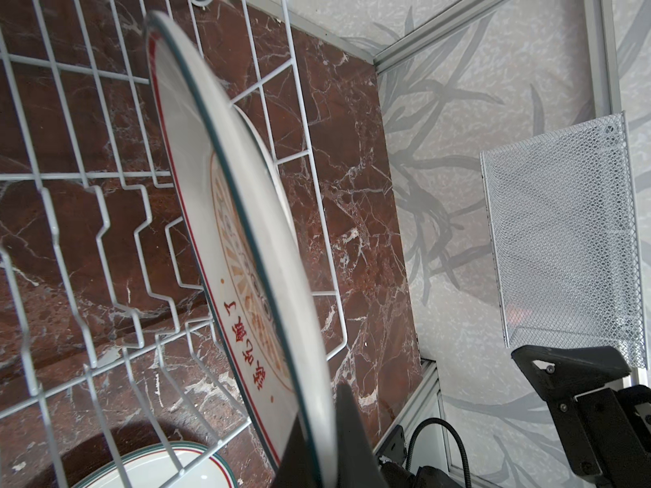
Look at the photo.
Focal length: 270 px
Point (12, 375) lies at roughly twenty-one centimetres from the camera.
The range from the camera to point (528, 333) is fifty-six centimetres.
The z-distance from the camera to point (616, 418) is twenty centimetres.
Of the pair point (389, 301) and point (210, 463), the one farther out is point (389, 301).
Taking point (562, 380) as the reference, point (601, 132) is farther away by twenty-one centimetres.
